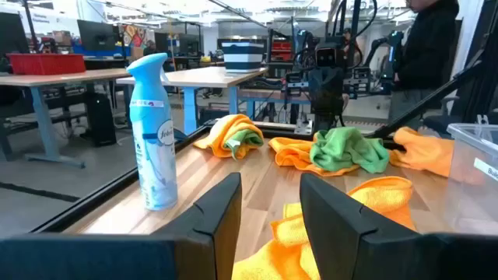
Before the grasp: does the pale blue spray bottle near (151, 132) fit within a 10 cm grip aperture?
yes
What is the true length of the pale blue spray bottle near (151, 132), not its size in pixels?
roughly 23.7 cm
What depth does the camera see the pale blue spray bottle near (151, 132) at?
roughly 36.7 cm
